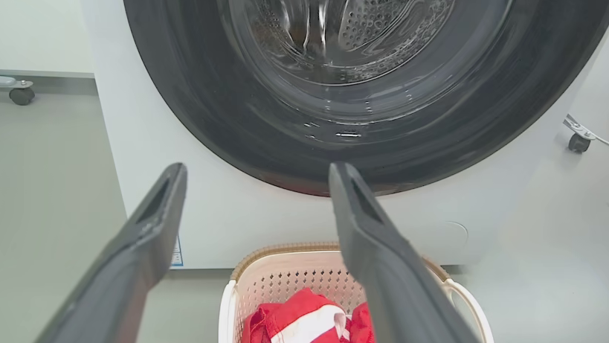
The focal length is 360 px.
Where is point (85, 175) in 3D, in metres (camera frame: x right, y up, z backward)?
(-0.465, -0.008, -0.728)

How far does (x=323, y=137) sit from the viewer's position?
1.489 ft

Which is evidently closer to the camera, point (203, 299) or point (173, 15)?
point (173, 15)

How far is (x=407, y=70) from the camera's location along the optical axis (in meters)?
0.453

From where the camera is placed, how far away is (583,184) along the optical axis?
3.419ft

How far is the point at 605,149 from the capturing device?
1225 mm

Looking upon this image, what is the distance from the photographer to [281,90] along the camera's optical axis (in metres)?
0.431

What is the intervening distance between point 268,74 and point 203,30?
90mm

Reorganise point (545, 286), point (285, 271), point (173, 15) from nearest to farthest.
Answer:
point (173, 15) < point (285, 271) < point (545, 286)

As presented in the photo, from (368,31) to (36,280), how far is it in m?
0.608

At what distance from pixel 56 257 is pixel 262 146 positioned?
423mm

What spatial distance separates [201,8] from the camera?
1.172ft

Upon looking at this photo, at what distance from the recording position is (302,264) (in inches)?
20.96

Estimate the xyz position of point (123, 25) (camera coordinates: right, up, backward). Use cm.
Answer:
(-18.6, 15.2, -35.2)

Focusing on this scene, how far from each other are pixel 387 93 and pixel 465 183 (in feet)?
0.682

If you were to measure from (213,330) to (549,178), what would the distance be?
3.108ft

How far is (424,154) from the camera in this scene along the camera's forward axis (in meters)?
0.479

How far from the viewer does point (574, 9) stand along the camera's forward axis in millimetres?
390

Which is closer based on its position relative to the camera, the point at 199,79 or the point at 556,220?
the point at 199,79

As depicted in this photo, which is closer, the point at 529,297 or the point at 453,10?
the point at 453,10

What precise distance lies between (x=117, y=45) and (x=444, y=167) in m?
0.417

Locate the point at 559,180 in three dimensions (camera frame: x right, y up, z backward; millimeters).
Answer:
(668, -22, -1039)

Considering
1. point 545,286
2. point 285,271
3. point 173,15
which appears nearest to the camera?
point 173,15
